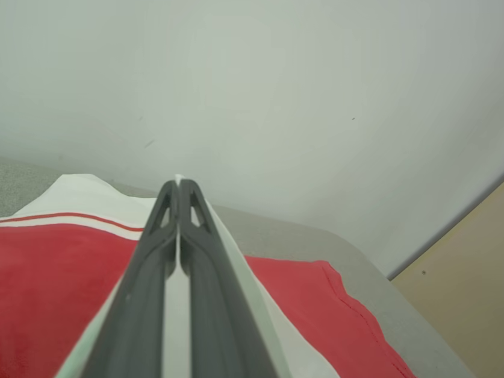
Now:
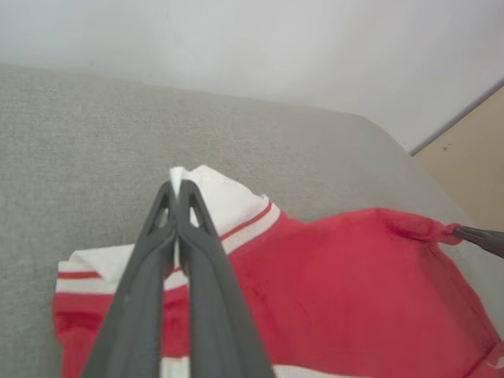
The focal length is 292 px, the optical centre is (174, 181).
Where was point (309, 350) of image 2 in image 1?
out of view
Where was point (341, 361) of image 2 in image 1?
out of view
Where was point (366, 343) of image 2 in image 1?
out of view
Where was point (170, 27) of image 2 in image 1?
[148, 136]
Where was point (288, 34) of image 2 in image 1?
[261, 157]
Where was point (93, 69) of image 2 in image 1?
[66, 162]
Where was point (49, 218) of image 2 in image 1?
out of view
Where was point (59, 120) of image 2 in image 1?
out of view
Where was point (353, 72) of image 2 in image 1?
[325, 198]
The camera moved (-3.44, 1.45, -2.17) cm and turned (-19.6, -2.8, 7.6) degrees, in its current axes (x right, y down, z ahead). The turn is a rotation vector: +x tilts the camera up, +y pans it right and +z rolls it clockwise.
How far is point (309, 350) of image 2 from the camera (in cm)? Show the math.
Same point in image 1: out of view, so can't triangulate
Depth by eye ≈ 18.8 cm
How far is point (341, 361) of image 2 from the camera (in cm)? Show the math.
Same point in image 1: out of view, so can't triangulate
Depth by eye ≈ 19.1 cm
